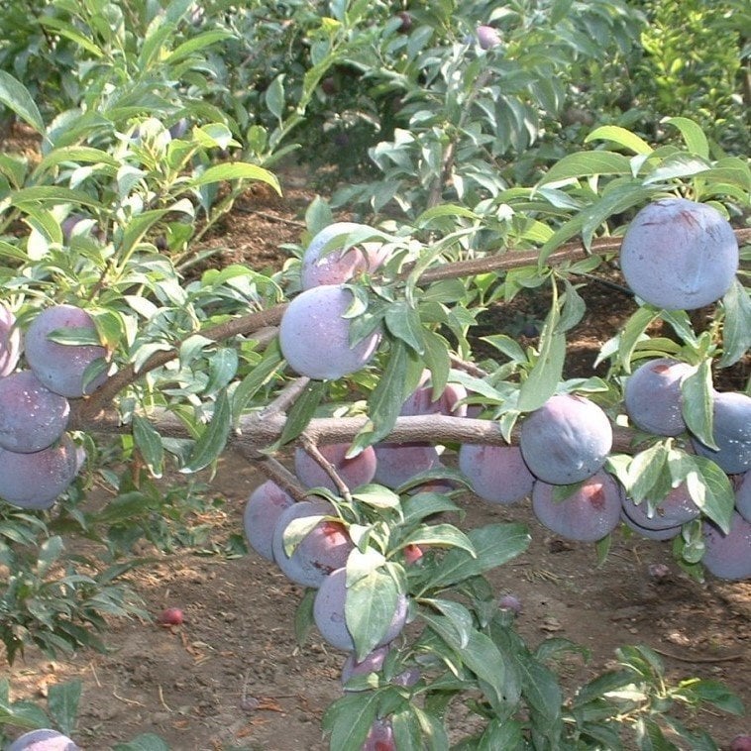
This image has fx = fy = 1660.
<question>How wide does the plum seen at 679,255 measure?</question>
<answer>about 0.058 meters</answer>
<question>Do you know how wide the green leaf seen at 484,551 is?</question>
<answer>about 0.025 meters</answer>
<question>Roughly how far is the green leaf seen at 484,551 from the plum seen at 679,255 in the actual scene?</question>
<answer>about 0.243 meters</answer>
